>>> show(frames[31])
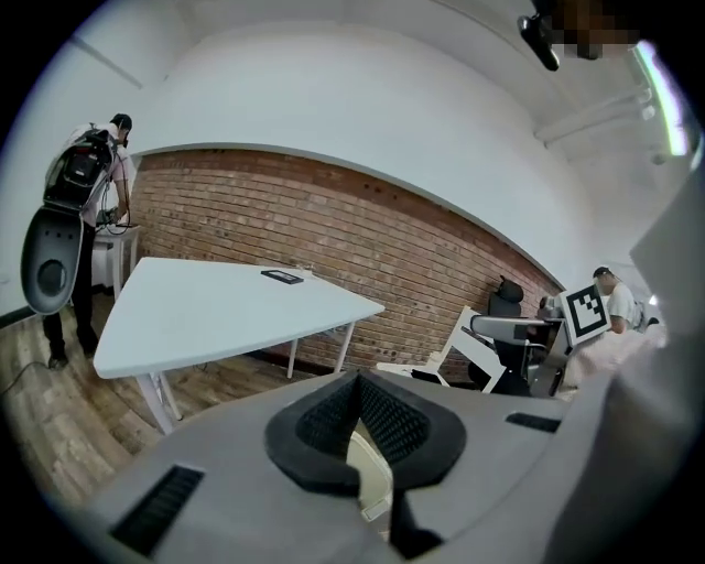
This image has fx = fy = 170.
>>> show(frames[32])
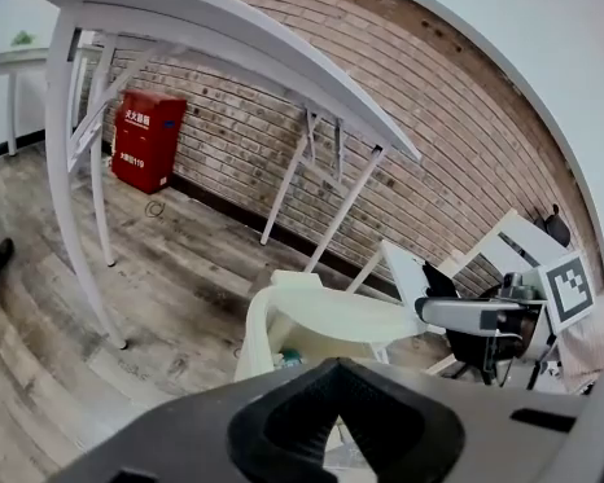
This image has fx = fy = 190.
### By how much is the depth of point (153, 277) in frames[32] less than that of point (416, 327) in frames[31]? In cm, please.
49.0 centimetres

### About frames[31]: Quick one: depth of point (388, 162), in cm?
approximately 81.2 centimetres

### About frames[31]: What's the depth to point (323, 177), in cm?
approximately 92.8 centimetres

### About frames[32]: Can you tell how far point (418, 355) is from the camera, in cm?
approximately 88.4 centimetres

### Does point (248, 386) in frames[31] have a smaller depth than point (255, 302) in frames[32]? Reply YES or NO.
NO

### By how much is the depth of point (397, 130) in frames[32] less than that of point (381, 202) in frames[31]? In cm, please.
61.7 centimetres

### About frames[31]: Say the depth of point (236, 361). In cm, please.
approximately 98.1 centimetres

